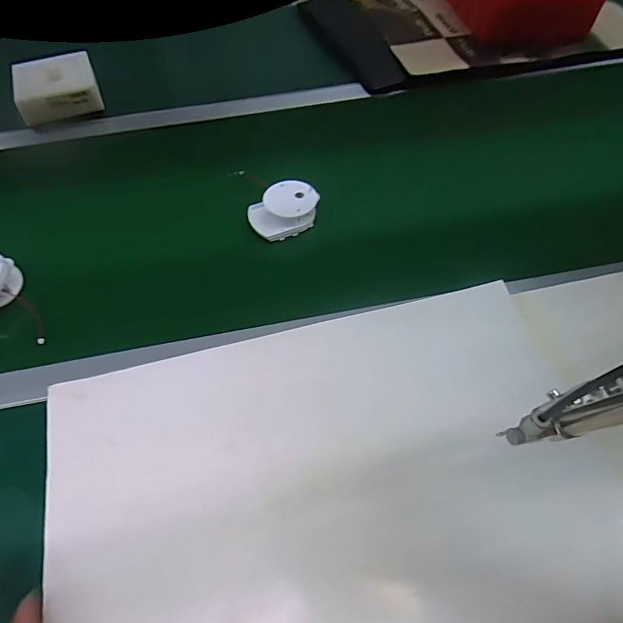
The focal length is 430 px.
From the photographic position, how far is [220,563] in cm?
39.0

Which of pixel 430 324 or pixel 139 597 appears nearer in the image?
pixel 139 597

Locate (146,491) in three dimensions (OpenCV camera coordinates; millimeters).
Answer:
(-158, 174, 391)

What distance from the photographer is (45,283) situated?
710mm

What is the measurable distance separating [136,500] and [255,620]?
15.7 centimetres

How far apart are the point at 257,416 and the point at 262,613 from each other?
0.186m

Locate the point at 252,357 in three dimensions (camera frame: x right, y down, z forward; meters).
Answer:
(-0.067, 0.054, 0.478)

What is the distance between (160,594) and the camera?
1.159 ft

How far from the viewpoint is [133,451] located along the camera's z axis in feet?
1.316

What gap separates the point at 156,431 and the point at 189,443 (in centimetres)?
3.5

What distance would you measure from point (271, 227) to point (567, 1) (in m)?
0.609

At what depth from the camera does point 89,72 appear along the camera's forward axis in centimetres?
69.5

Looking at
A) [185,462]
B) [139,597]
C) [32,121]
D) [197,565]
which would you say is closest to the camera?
[139,597]

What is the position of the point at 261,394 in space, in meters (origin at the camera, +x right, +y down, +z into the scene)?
(-0.058, 0.095, 0.473)

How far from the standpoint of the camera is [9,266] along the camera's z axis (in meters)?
0.488

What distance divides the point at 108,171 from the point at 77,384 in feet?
1.499

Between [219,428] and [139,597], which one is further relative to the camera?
[219,428]

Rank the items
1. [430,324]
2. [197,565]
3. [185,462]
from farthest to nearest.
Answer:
[430,324]
[185,462]
[197,565]

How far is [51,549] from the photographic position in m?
0.326

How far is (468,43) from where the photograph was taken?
0.781 meters

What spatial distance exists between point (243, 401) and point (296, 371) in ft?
0.225

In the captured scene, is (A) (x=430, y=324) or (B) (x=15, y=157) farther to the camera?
(B) (x=15, y=157)

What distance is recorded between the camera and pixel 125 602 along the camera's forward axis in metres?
0.336
